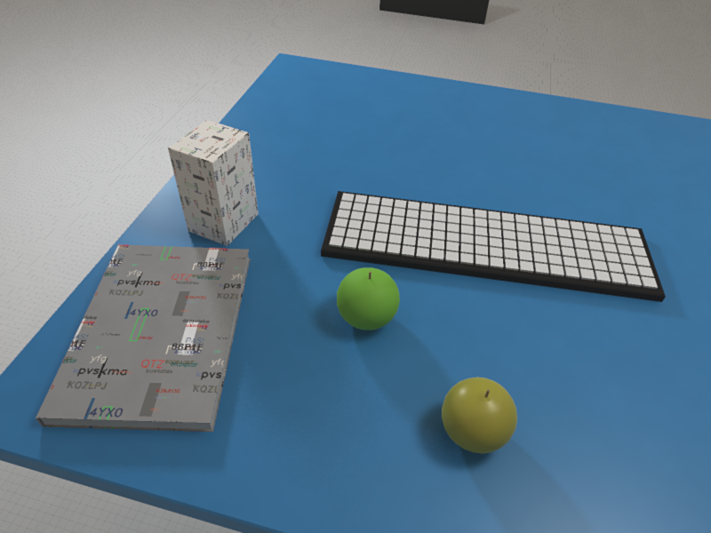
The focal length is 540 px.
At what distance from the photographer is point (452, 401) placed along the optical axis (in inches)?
19.71

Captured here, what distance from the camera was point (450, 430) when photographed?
0.500m

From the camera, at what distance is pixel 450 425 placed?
0.499 m

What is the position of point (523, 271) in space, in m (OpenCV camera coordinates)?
(0.213, 0.006, 0.682)

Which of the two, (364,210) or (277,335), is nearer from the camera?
(277,335)

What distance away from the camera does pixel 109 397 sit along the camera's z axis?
0.529 meters

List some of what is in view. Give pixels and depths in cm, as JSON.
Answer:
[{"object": "box", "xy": [215, 180], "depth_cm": 63.8}, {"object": "keyboard", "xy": [492, 245], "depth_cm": 71.0}, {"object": "book", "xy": [152, 342], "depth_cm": 57.8}]

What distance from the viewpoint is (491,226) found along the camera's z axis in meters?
0.738

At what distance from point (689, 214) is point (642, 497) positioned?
0.482 metres

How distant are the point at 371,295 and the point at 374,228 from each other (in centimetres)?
17.2

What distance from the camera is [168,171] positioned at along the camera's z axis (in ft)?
7.019

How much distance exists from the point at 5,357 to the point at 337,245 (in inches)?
50.15

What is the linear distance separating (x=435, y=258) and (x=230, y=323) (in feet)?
0.880

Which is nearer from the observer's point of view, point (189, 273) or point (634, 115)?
point (189, 273)

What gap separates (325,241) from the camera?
708mm

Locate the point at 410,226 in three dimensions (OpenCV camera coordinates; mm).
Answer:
(75, -54, 733)

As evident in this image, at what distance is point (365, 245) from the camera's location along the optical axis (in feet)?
2.297

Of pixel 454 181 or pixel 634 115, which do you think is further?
pixel 634 115
